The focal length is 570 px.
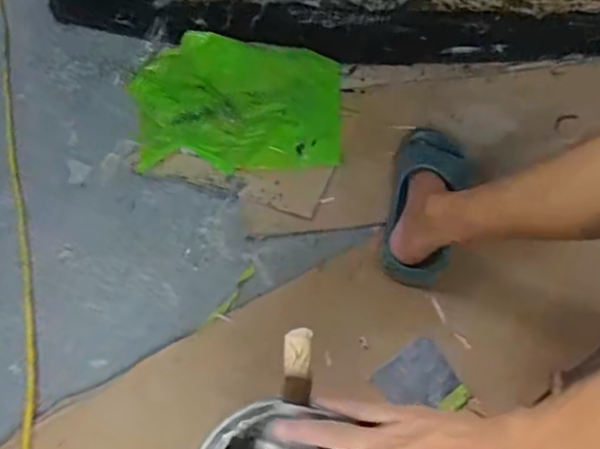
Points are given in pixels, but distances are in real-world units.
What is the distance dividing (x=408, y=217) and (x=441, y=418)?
398 mm

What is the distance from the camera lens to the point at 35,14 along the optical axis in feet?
4.02

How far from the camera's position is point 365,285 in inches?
31.81

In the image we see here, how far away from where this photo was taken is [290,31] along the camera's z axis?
45.90 inches

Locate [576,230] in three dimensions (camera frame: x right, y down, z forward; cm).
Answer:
(28.6, 0.6, 59.5)

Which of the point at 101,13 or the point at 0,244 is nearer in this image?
the point at 0,244

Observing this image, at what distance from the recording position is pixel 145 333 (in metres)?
0.80

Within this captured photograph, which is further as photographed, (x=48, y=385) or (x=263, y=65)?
(x=263, y=65)

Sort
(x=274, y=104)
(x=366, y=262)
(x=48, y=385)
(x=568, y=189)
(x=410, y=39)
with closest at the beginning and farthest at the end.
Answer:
1. (x=568, y=189)
2. (x=48, y=385)
3. (x=366, y=262)
4. (x=274, y=104)
5. (x=410, y=39)

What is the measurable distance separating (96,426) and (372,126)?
0.65 metres

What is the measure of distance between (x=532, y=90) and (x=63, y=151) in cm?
85.1

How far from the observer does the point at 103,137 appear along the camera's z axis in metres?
1.01

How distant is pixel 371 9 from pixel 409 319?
0.74 meters

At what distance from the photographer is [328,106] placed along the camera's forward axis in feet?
3.38

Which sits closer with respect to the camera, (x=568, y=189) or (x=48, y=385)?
(x=568, y=189)

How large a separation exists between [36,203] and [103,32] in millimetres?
412

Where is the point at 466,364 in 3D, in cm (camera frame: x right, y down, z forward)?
(21.9, 18.4, 75.5)

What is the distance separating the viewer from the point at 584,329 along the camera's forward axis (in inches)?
28.85

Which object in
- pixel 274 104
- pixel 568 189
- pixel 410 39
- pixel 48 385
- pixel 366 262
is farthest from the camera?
pixel 410 39

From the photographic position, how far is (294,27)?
1.17 metres

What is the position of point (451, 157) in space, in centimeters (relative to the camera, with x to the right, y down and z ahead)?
(23.1, -10.2, 87.5)

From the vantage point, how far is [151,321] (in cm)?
80.7

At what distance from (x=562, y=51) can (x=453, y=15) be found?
0.758 ft
